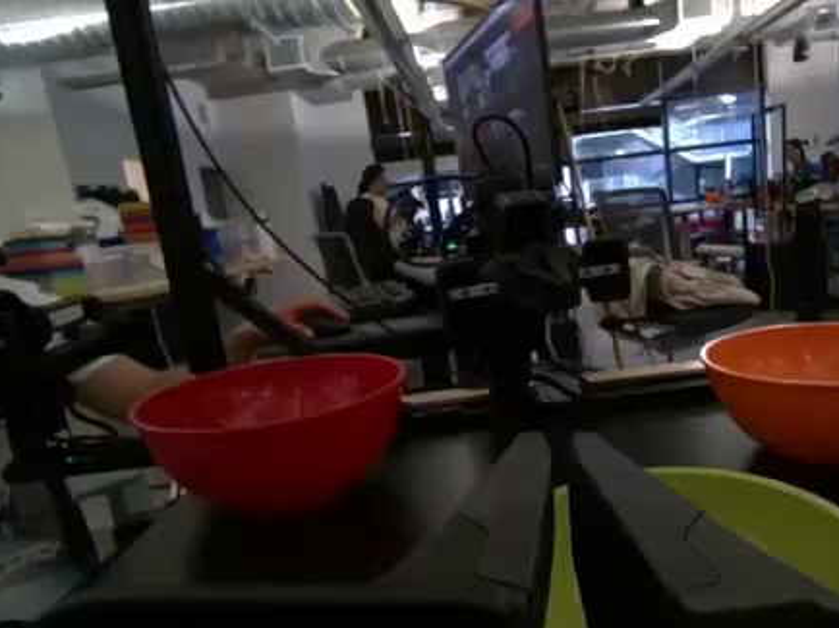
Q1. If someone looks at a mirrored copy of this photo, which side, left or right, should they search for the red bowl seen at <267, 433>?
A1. right

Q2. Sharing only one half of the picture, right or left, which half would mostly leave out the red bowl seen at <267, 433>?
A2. right

